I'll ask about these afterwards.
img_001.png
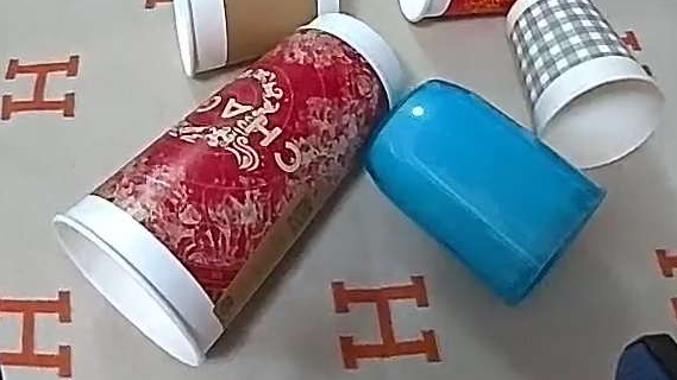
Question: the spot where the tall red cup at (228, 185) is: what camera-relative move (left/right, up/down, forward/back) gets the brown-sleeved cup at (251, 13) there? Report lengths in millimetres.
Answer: left 4; down 90; back 89

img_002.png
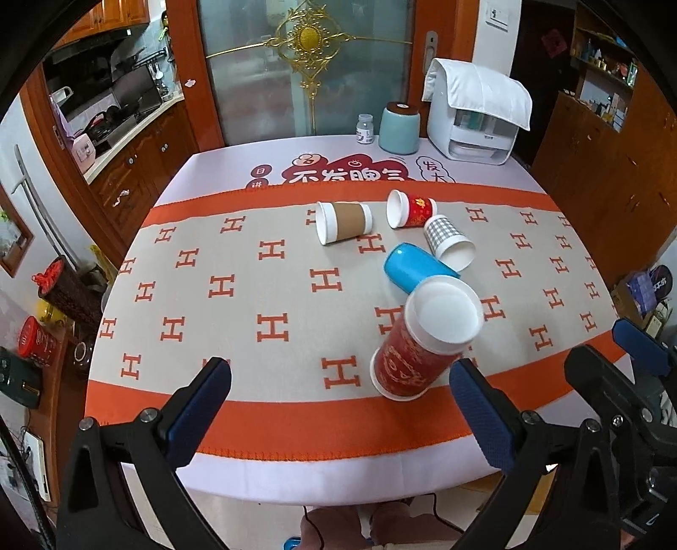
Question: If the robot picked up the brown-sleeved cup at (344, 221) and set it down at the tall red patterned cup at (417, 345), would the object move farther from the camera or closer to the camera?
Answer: closer

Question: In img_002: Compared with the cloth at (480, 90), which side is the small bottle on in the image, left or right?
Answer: left

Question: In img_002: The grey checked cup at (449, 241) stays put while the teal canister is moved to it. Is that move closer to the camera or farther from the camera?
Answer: closer

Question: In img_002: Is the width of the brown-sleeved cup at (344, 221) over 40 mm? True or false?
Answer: true

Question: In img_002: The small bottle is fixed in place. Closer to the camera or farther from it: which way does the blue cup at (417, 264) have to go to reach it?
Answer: farther

